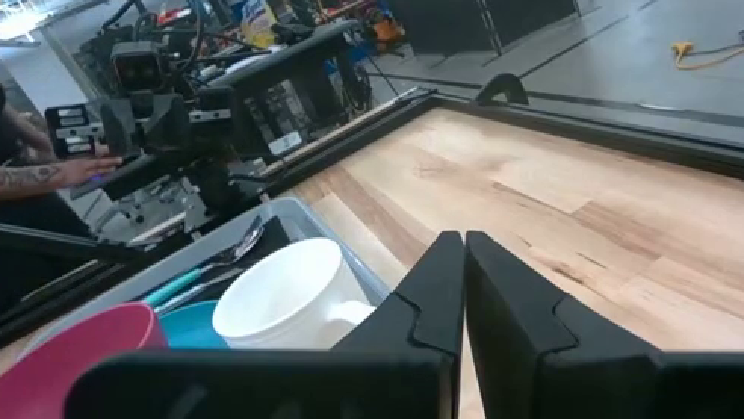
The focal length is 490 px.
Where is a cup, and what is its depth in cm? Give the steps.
Position in the image: (294, 304)
Endpoints: (226, 341), (351, 273)
Apparent size = sqrt((351 - 226)**2 + (341 - 273)**2) = 142 px
Real size ~ 7.7 cm
Distance = focal length * real size / apparent size = 490 * 7.7 / 142 = 26.6 cm
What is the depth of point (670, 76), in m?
2.656
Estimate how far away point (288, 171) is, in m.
0.775
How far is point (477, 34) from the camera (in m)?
3.795
